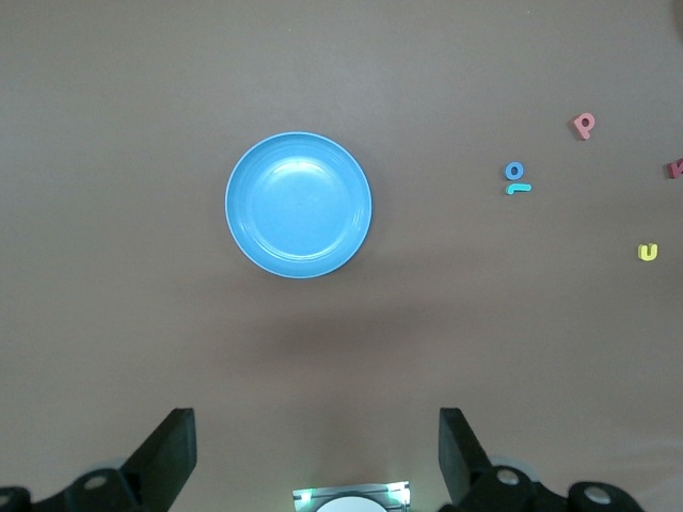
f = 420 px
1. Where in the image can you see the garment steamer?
No garment steamer visible.
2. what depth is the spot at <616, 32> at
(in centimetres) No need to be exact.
Approx. 54 cm.
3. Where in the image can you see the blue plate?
<299, 206>
